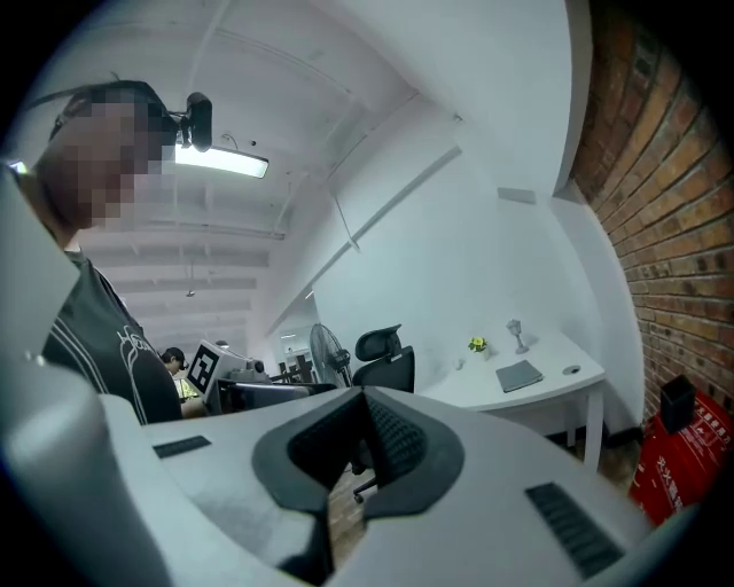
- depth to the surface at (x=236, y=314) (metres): 4.27
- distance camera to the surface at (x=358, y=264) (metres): 1.71
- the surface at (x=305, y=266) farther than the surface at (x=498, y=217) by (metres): 1.51
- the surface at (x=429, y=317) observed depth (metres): 1.21
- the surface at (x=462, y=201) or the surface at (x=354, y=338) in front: surface at (x=462, y=201)
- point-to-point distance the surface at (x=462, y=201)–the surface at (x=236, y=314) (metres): 5.60
